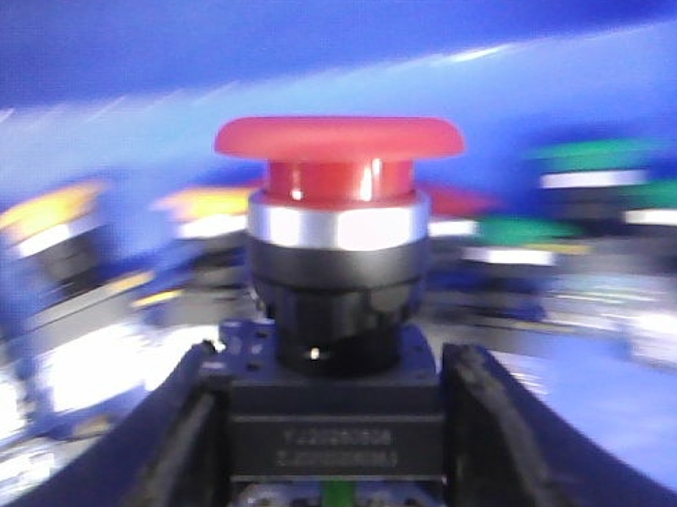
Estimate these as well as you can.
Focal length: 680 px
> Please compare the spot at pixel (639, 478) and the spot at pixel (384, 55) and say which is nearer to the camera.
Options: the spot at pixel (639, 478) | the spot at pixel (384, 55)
the spot at pixel (639, 478)
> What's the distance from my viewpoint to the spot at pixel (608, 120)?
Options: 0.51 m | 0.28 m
0.28 m
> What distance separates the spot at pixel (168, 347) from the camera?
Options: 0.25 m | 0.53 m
0.25 m
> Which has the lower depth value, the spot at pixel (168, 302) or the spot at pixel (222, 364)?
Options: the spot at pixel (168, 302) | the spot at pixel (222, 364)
the spot at pixel (222, 364)
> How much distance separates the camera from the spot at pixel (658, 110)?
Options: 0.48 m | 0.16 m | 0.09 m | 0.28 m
0.28 m
